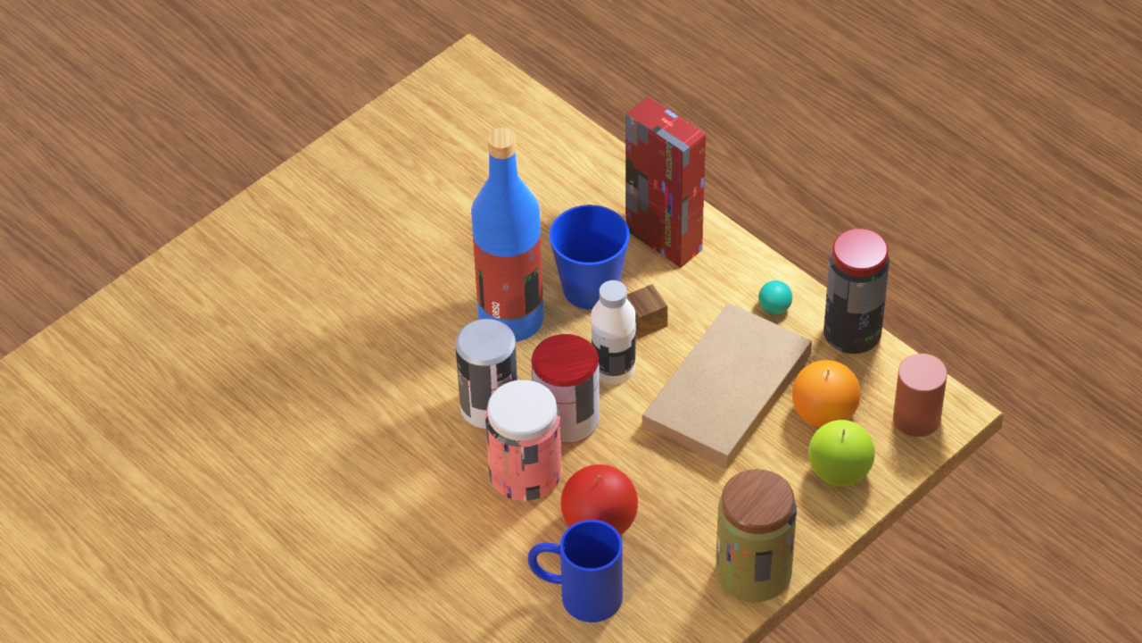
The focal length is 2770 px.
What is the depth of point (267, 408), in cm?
313.6
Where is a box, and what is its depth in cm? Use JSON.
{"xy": [726, 385], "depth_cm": 311.3}
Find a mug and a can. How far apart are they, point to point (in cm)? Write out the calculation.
Mug: at (586, 570), depth ~ 287.1 cm
Can: at (483, 365), depth ~ 301.9 cm
Gap across the image ~ 23.7 cm
Depth gap = 301.9 - 287.1 = 14.8 cm
Total distance = sqrt(gap across the image**2 + depth gap**2) = sqrt(23.7**2 + 14.8**2) = 27.9 cm
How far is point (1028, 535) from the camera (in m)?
4.037
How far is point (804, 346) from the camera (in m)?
3.146
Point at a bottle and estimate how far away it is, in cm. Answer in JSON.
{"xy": [614, 333], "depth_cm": 307.9}
